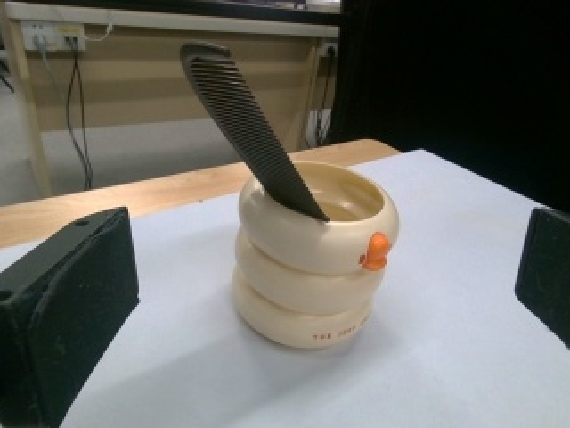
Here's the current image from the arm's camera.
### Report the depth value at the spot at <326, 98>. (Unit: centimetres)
194.4 cm

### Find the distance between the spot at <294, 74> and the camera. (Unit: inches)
70.7 in

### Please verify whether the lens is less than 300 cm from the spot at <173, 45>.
yep

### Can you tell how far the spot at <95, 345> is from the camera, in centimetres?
7.5 cm

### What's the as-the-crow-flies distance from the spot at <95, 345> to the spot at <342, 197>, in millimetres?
224 mm

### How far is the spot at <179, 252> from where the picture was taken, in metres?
0.326 m

